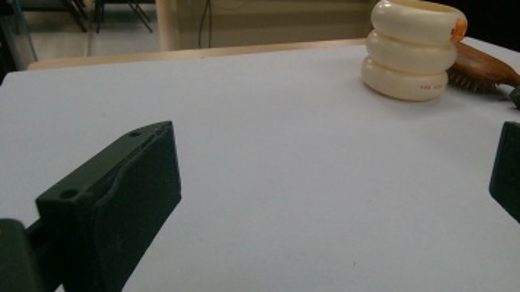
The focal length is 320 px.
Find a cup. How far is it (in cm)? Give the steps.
Position in the image: (414, 50)
Opposite edges: (367, 41), (455, 58)
Span in the image = √((455 − 367)² + (58 − 41)²) = 90 px
Real span ≈ 9.7 cm
Depth = focal length × real span ÷ span in the image = 320 × 9.7 ÷ 90 = 34.5 cm
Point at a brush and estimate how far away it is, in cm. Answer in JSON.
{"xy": [490, 70], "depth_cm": 39.1}
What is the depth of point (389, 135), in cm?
29.5
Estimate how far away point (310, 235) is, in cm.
18.4
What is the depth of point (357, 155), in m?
0.261
